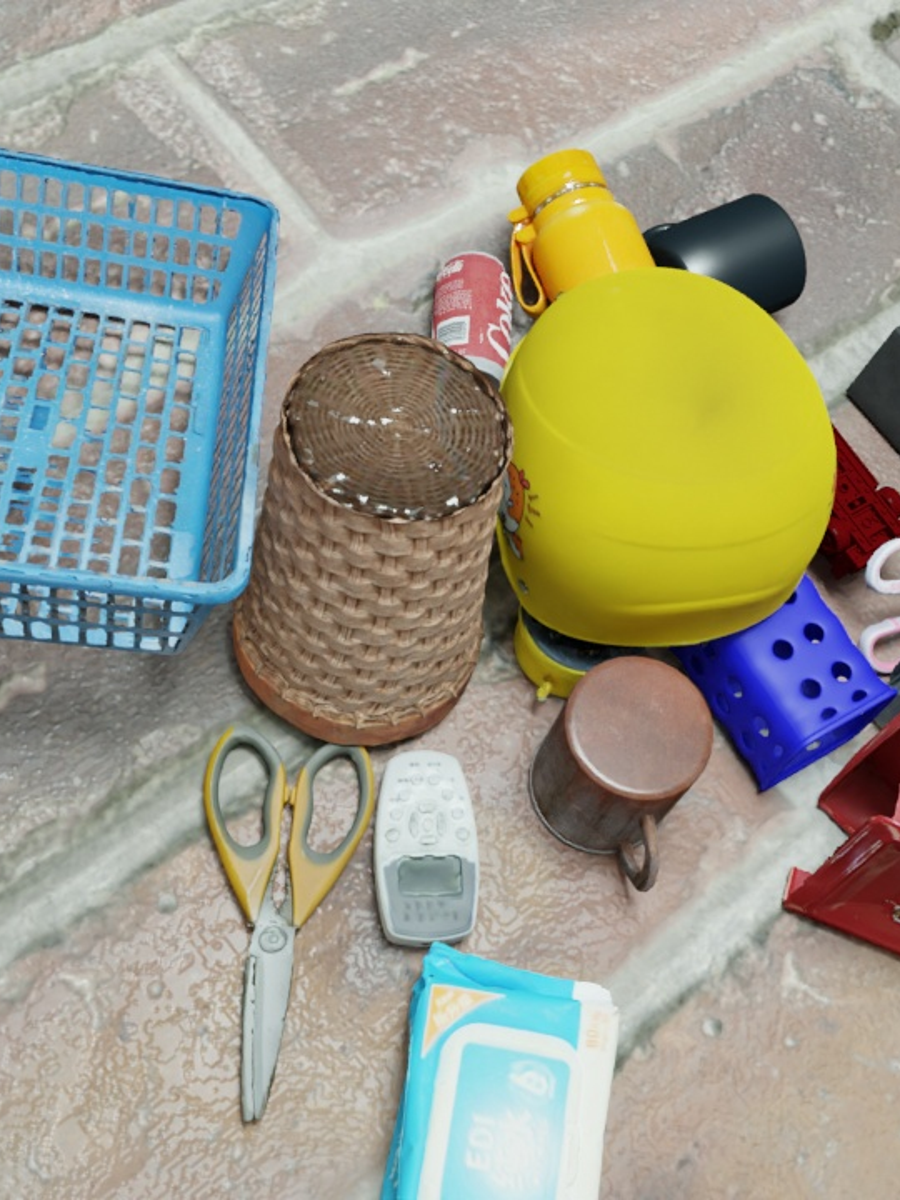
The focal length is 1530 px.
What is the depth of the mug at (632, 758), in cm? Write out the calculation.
Opposite edges: (666, 663), (581, 851)
Actual span across the view ~ 12.0 cm
Span in the image = sqrt((666 - 581)**2 + (851 - 663)**2) = 206 px
Distance = focal length * actual span / span in the image = 1530 * 12.0 / 206 = 89.1 cm
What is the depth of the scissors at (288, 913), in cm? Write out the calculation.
Opposite edges: (248, 727), (248, 1123)
Actual span across the view ~ 22.2 cm
Span in the image = 1123 - 727 = 396 px
Distance = focal length * actual span / span in the image = 1530 * 22.2 / 396 = 85.8 cm
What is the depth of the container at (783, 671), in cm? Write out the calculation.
Opposite edges: (751, 626), (831, 752)
Actual span across the view ~ 9.4 cm
Span in the image = sqrt((831 - 751)**2 + (752 - 626)**2) = 149 px
Distance = focal length * actual span / span in the image = 1530 * 9.4 / 149 = 96.5 cm
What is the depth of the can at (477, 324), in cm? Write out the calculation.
Opposite edges: (483, 252), (481, 370)
Actual span across the view ~ 8.0 cm
Span in the image = sqrt((483 - 481)**2 + (370 - 252)**2) = 118 px
Distance = focal length * actual span / span in the image = 1530 * 8.0 / 118 = 103.7 cm
